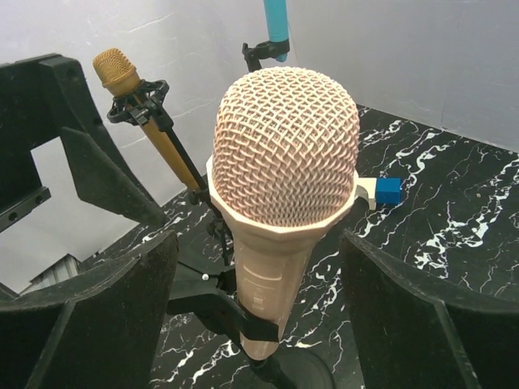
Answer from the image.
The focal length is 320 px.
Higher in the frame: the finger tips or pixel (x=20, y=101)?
Pixel (x=20, y=101) is higher in the frame.
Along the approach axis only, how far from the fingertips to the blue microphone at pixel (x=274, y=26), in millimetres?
Roughly 430 millimetres.
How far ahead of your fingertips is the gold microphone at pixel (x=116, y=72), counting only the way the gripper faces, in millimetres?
About 295 millimetres along the axis.
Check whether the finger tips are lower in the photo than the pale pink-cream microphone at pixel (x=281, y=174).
Yes.
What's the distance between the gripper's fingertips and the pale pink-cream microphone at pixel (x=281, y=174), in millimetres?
The gap is 71 millimetres.
